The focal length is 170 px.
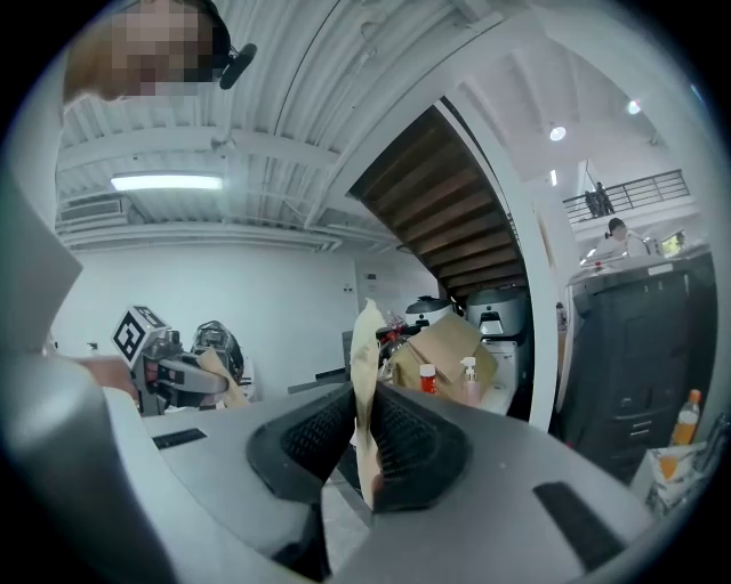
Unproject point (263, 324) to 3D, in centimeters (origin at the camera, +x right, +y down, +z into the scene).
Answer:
(-154.2, 43.9, 233.8)

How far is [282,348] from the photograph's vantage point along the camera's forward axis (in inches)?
96.12

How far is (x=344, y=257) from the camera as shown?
129.96 inches

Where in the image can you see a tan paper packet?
(363,355)

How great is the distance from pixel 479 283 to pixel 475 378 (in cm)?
244.6

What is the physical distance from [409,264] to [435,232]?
223.4cm

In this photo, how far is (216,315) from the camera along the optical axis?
1.980 metres

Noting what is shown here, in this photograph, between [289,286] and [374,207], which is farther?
[289,286]

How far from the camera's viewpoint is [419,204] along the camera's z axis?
179.5 cm

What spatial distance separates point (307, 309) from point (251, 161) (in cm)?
219.0

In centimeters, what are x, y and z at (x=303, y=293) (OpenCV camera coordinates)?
(-104.5, -2.6, 275.7)

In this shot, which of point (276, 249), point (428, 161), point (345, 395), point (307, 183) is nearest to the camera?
point (345, 395)

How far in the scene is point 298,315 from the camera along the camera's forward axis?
266.3 centimetres

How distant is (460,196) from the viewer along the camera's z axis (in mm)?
1547

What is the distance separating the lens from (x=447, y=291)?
9.353 feet

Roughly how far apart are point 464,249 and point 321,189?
6.401 ft

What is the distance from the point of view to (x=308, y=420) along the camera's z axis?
65mm

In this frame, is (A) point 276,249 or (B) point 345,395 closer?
(B) point 345,395
